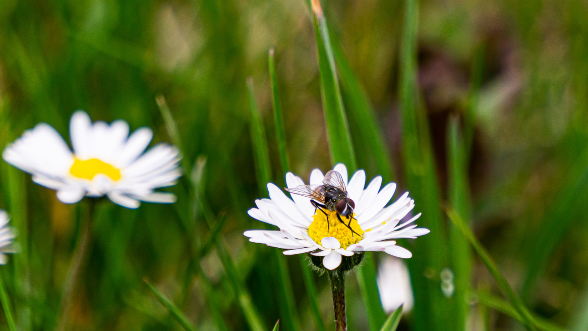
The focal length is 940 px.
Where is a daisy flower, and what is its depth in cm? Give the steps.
Pixel: (335, 216)
Edges: (250, 215), (428, 231)
Apparent size = sqrt((428 - 250)**2 + (231 - 215)**2) = 179 px
True size ~ 2.0 cm
Distance = focal length * true size / apparent size = 940 * 2.0 / 179 = 10.5 cm
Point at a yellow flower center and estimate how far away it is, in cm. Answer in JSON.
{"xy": [335, 229], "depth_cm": 10.6}
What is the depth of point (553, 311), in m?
0.18
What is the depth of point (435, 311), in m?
0.14
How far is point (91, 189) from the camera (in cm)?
12.3
